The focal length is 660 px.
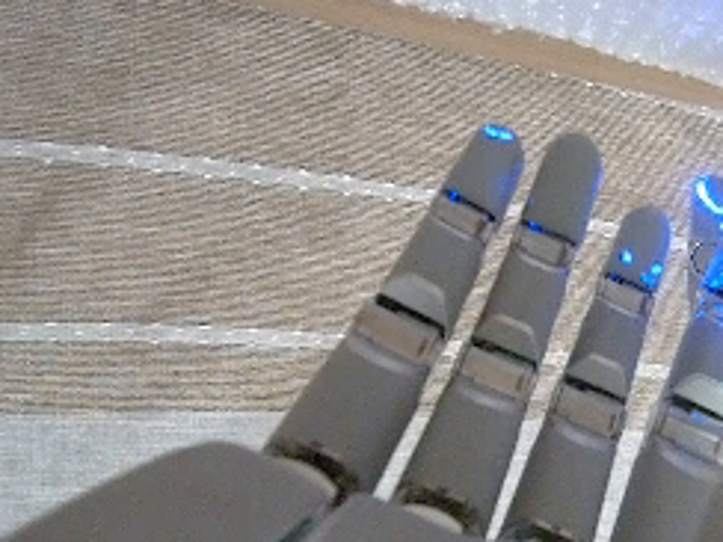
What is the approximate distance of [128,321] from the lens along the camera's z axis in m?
0.526

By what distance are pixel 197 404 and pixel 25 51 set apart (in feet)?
0.727

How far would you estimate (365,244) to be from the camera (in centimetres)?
52.8

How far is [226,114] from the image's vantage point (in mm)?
524

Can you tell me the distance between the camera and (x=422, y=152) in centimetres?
52.8

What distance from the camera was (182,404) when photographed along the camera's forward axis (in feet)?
1.733

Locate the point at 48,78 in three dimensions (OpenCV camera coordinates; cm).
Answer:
(-17.7, -10.3, 52.1)

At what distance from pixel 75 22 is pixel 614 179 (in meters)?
0.372

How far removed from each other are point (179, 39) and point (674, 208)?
37.6 centimetres

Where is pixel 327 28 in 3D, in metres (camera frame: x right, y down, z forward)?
(-0.015, -0.152, 0.523)

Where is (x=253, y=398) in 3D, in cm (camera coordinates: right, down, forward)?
(-7.3, 8.8, 52.9)

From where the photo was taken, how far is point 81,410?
52.7cm

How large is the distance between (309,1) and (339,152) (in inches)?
3.54

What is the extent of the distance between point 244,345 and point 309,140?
143 millimetres

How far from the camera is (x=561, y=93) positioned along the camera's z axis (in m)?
0.528

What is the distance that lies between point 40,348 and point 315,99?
236mm

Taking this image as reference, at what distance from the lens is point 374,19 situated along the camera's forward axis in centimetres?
49.2

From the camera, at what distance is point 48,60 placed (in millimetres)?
520
